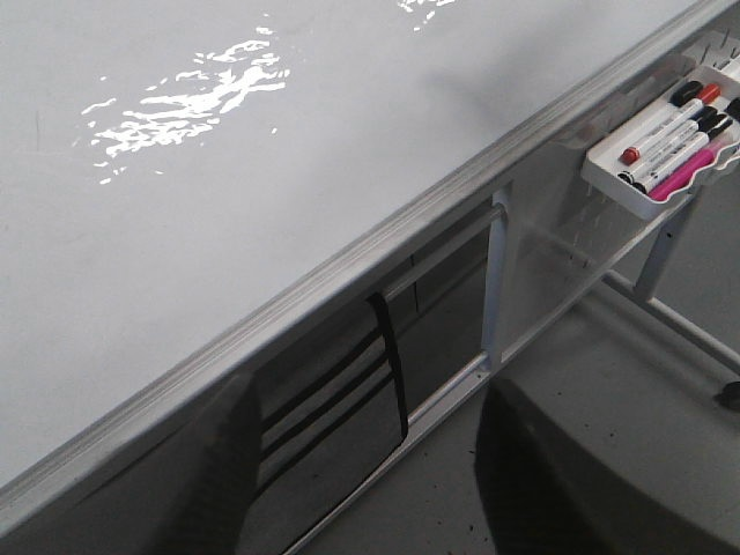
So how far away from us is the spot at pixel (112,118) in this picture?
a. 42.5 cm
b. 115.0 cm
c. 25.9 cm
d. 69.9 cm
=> c. 25.9 cm
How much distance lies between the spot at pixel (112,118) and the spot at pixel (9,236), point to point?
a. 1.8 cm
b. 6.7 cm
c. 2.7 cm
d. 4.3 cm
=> b. 6.7 cm
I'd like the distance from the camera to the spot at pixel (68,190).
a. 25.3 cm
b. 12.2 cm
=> a. 25.3 cm
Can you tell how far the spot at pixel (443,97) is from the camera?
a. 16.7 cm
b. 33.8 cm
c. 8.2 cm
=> b. 33.8 cm
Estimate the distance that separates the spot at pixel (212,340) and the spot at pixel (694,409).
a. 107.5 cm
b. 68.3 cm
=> a. 107.5 cm
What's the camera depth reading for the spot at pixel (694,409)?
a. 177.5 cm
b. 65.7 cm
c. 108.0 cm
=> c. 108.0 cm
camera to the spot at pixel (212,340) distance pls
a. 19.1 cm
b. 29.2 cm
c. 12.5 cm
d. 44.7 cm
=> b. 29.2 cm
